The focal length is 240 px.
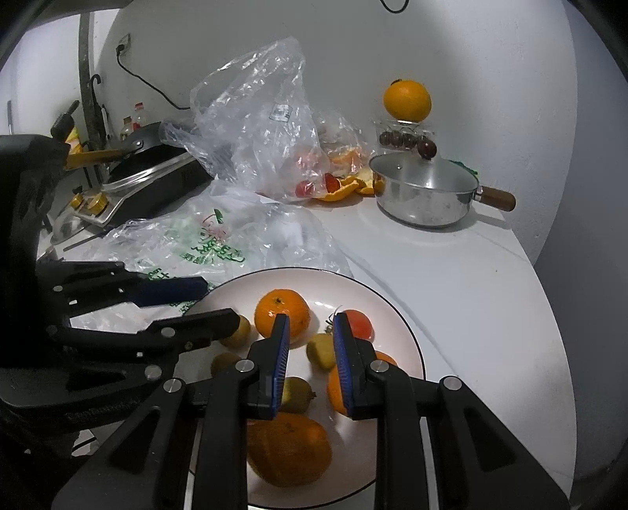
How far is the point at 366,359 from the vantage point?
86mm

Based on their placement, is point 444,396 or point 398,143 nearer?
point 444,396

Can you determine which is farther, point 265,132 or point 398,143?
point 398,143

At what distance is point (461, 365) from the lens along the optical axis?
151mm

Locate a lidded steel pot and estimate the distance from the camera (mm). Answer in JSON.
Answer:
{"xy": [424, 192], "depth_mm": 263}

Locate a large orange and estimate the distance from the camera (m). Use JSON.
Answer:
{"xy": [289, 451], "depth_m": 0.084}

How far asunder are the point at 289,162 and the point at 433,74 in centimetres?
42.5

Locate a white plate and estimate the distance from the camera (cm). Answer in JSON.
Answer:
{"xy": [397, 314], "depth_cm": 16.0}

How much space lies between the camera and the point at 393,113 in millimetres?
395

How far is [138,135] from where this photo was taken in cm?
43.9

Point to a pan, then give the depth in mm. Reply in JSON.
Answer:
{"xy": [145, 139], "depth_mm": 438}

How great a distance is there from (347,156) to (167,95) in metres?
0.707

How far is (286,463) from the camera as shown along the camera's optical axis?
79 millimetres

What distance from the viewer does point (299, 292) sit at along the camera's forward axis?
0.656ft

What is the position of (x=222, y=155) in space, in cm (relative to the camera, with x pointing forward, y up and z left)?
(40.3, 18.8, 16.4)

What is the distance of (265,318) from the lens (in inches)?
6.33

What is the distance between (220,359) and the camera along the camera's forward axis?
5.62 inches

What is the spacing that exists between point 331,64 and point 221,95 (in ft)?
1.081

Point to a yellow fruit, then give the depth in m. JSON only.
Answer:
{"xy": [320, 349], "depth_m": 0.152}

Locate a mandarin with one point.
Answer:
(282,308)

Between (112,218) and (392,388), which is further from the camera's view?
(112,218)

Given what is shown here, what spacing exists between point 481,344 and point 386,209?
0.221m

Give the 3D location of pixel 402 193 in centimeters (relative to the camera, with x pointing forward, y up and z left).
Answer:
(28.4, 8.0, -11.7)
